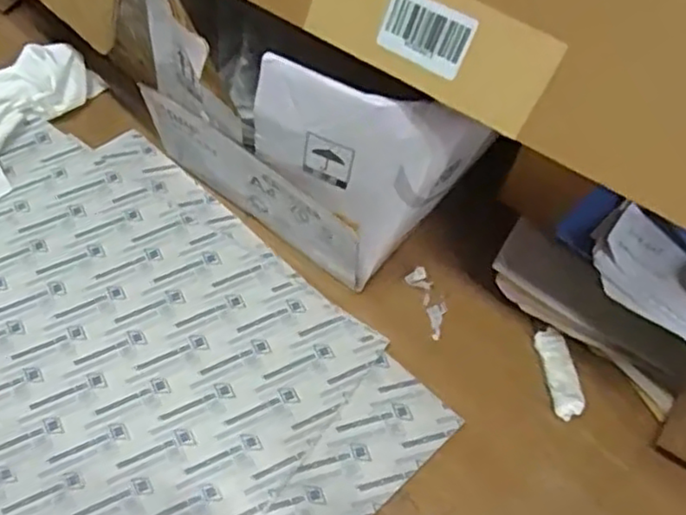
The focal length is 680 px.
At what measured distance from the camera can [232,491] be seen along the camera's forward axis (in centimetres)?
46.6

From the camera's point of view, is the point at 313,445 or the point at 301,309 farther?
the point at 301,309

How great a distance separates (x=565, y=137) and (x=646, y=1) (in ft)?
0.203

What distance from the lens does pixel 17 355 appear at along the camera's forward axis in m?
0.503

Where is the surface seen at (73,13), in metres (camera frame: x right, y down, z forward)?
(-0.218, -0.195, 0.544)

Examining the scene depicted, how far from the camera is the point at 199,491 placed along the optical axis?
0.464 meters

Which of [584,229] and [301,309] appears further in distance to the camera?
[301,309]

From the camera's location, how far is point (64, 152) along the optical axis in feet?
2.024

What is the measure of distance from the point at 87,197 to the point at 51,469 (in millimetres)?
247

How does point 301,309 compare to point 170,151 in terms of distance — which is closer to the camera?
point 301,309

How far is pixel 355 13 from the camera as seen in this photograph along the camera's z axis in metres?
0.391

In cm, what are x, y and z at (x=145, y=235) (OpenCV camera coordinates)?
(-17.2, -1.9, 57.7)

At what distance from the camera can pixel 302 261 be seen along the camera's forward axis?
578mm

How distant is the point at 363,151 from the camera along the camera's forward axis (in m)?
0.446

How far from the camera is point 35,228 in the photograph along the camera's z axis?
0.568 meters

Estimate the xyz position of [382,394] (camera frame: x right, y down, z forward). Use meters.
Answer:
(0.029, 0.106, 0.519)

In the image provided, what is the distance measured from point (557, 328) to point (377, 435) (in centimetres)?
16.7

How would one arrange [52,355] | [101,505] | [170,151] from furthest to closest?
[170,151] → [52,355] → [101,505]

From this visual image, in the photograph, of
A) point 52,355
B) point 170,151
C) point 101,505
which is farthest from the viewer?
point 170,151

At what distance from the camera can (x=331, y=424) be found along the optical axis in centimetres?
49.9

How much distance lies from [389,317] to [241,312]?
0.401 feet

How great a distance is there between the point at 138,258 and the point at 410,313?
234 mm

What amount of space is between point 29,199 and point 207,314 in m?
0.199
